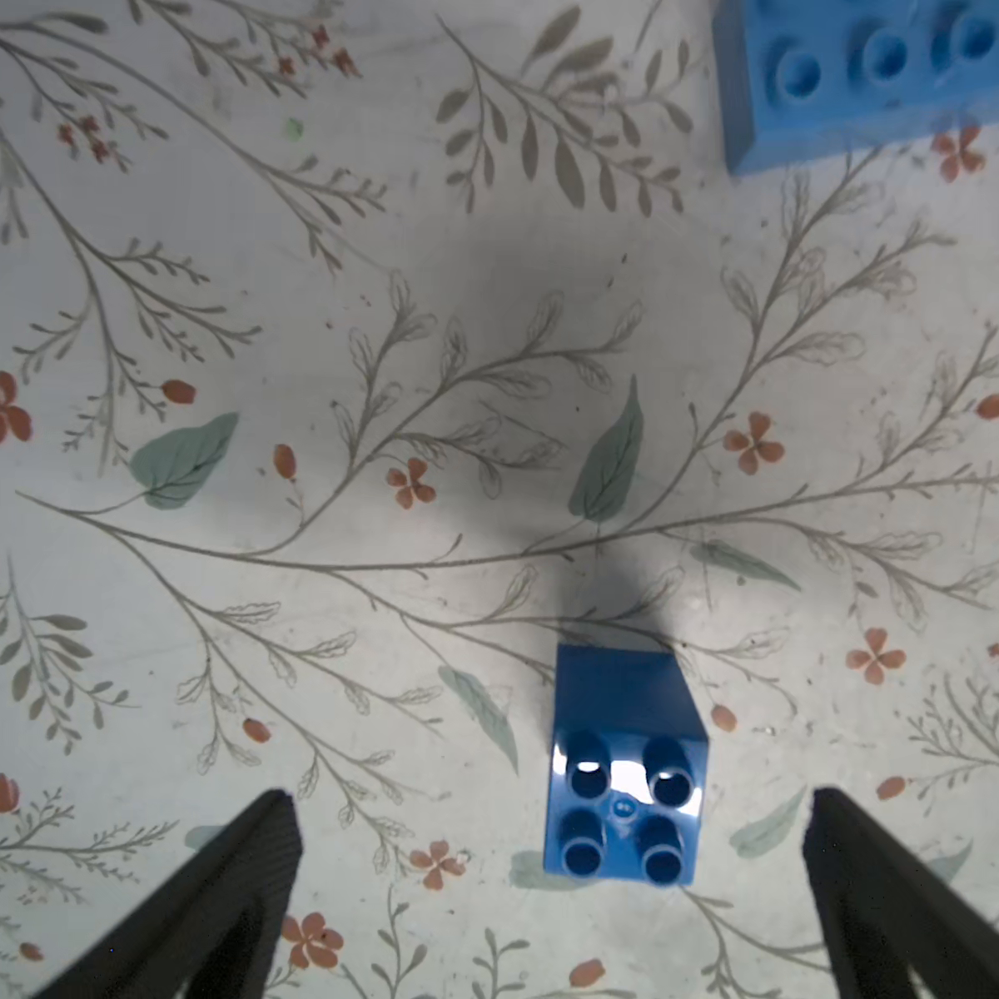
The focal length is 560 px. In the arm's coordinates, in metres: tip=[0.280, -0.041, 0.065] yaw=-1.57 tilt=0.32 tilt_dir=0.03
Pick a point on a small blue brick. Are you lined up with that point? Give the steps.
Small blue brick: pixel (626, 770)
Going straight down, the gripper lands at: (548, 748)
Offset right in the image ~ 0.015 m
Offset up in the image ~ -0.003 m
Image right, in the arm's axes = (cos(yaw), sin(yaw)) = (cos(-1.57), sin(-1.57)) = (0.001, -1.000)
Image up, in the arm's axes = (-sin(yaw), cos(yaw)) = (1.000, 0.001)
Move = offset right * image right + offset up * image up = 0.015 * (0.001, -1.000) + (-0.003) * (1.000, 0.001) = (-0.003, -0.015) m
New position = tip + move = (0.280, -0.041) + (-0.003, -0.015) = (0.277, -0.056) m
Length of the move = sqrt((-0.003)**2 + (-0.015)**2) = 0.015 m
Lined up (within 0.02 m)? 0.015 < 0.02, so yes
